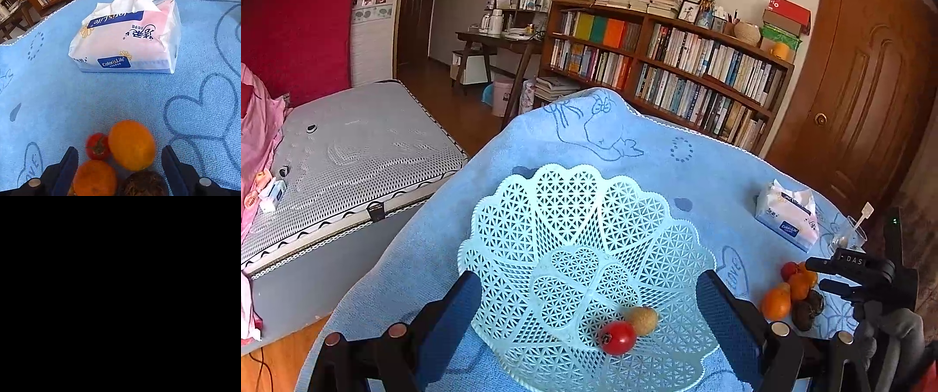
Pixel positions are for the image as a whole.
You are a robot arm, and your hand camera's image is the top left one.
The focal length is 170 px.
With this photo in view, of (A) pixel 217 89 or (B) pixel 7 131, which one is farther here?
(B) pixel 7 131

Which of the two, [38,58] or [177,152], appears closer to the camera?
[177,152]

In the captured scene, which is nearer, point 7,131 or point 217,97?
point 217,97

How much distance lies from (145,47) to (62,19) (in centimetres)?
25.5

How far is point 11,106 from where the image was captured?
0.889 feet

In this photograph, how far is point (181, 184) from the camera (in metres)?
0.07

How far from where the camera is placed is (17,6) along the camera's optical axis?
59.69 inches

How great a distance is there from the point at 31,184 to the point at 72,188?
74 millimetres

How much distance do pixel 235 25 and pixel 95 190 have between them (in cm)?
24.5

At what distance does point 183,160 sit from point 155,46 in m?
0.10

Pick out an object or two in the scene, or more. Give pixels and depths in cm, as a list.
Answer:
- desk (217,95): 13.9 cm
- tissue pack (129,40): 15.7 cm
- small tomato (97,146): 14.2 cm

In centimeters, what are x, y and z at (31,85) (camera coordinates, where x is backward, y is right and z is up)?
(-27.2, -15.9, 2.4)

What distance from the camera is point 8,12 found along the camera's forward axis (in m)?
1.75

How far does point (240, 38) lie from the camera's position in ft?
0.51

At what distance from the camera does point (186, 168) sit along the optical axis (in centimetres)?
8.2

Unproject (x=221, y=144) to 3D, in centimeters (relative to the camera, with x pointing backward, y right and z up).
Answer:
(-11.8, 8.4, -3.8)

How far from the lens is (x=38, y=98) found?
24.4cm

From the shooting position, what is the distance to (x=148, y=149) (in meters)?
0.12
